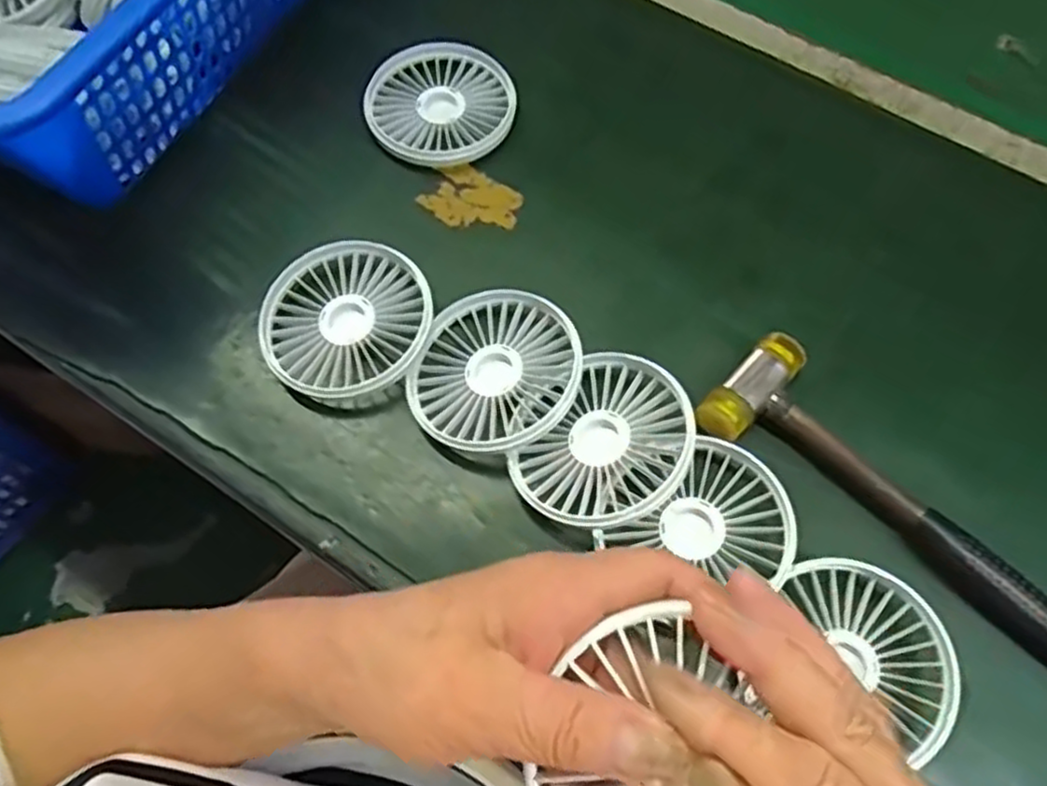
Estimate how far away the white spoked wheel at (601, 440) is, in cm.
35.3
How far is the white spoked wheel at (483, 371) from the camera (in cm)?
37.4
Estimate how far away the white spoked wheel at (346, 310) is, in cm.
39.8
